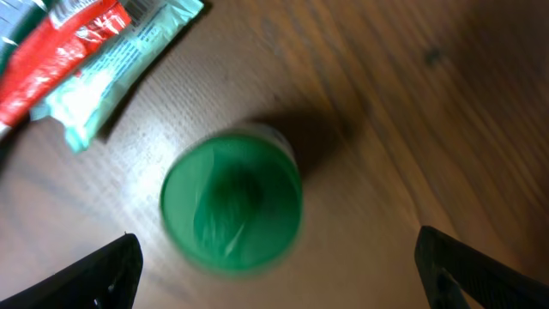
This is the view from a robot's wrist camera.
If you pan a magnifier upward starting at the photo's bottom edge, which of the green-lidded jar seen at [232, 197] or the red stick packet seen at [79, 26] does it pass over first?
The green-lidded jar.
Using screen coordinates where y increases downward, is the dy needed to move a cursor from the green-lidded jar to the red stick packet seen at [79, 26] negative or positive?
Negative.
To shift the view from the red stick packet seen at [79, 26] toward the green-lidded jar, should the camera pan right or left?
Right.
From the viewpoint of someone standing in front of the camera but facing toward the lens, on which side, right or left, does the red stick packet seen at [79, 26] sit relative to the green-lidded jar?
Right.
